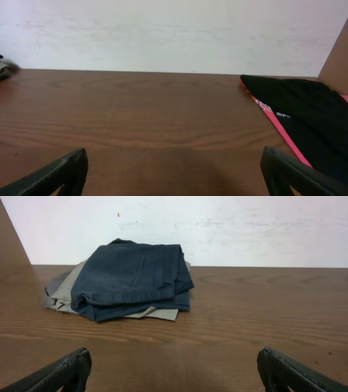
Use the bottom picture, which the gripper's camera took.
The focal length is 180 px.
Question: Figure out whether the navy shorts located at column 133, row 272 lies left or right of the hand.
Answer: left

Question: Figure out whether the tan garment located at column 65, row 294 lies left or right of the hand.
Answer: left

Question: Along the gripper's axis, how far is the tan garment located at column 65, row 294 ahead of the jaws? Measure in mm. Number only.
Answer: 279

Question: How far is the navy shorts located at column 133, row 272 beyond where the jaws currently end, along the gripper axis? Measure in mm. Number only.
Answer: 320

